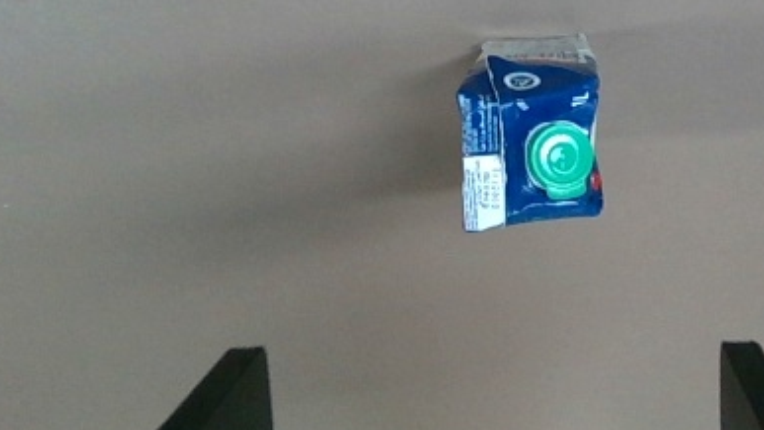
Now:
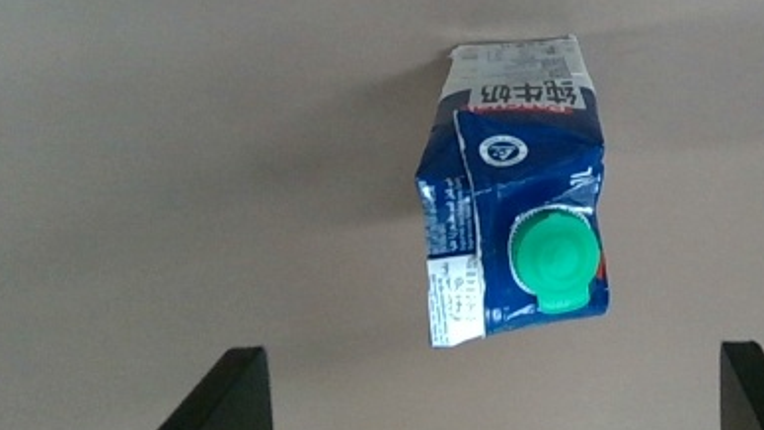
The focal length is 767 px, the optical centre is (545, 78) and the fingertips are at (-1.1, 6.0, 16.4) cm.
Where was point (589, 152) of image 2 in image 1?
[587, 83]
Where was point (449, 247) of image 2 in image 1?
[480, 148]
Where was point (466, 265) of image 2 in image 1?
[493, 162]
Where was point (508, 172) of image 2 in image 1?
[525, 93]
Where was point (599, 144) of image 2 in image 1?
[595, 78]
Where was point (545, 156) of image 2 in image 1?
[554, 85]
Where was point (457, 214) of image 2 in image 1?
[486, 121]
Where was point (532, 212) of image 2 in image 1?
[543, 125]
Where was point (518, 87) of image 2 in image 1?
[535, 54]
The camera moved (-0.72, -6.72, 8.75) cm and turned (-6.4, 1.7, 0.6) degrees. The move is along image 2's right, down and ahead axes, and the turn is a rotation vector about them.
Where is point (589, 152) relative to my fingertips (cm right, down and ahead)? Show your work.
Match in image 1: (587, 83)
Lens distortion: small
With the camera's turn undone = (587, 83) rotated by (6.4, -1.7, -0.6) degrees = (564, -3)
Shift in y = -3 - 152 = -155 px
Pixels from centre = -3 - 78 = -81 px
Depth = (focal length * move down - pixels from centre * move ahead) / shift = (767 * (-6.72) - (-81) * 8.75) / (-155) = (-5154.24 - (-708.75)) / (-155) = -4445.49 / (-155) = 28.7 cm
Right of the camera = (x - centre x) * depth / focal length = (589 - 545) * 28.7 / 767 = 1.6 cm
Down from the camera = (y - centre y) * depth / focal length = (152 - 78) * 28.7 / 767 = 2.8 cm
From the fingertips = (right, down, depth) - fingertips = (1.6, 2.8, 28.7) - (-1.1, 6.0, 16.4) = (2.7, -3.2, 12.3) cm
Between the fingers? no
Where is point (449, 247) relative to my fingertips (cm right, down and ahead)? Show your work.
Match in image 1: (480, 148)
Lens distortion: small
With the camera's turn undone = (480, 148) rotated by (6.4, -1.7, -0.6) degrees = (458, 63)
Shift in y = 63 - 247 = -184 px
Pixels from centre = 63 - 78 = -15 px
Depth = (focal length * move down - pixels from centre * move ahead) / shift = (767 * (-6.72) - (-15) * 8.75) / (-184) = (-5154.24 - (-131.25)) / (-184) = -5022.99 / (-184) = 27.3 cm
Right of the camera = (x - centre x) * depth / focal length = (449 - 545) * 27.3 / 767 = -3.4 cm
Down from the camera = (y - centre y) * depth / focal length = (247 - 78) * 27.3 / 767 = 6.0 cm
From the fingertips = (right, down, depth) - fingertips = (-3.4, 6.0, 27.3) - (-1.1, 6.0, 16.4) = (-2.3, 0.0, 10.9) cm
Between the fingers? no
